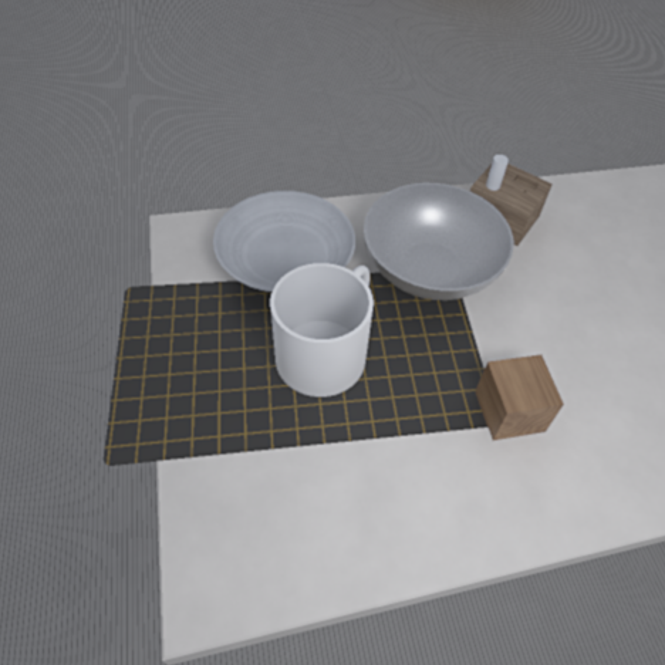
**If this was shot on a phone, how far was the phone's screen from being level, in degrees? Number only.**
36

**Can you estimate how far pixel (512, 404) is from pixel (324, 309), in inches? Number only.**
8.8

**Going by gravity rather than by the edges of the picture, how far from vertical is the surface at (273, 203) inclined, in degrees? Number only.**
44

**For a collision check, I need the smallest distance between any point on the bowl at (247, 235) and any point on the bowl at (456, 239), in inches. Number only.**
0.6

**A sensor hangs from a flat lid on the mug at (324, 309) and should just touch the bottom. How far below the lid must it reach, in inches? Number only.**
3.6

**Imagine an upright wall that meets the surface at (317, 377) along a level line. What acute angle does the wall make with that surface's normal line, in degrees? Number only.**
90

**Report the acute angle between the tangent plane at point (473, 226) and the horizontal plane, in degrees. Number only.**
51

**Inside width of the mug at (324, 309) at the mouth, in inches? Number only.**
3.5

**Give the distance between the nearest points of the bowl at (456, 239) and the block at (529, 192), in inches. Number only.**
0.5

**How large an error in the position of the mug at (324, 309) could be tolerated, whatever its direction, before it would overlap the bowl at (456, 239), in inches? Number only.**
0.8

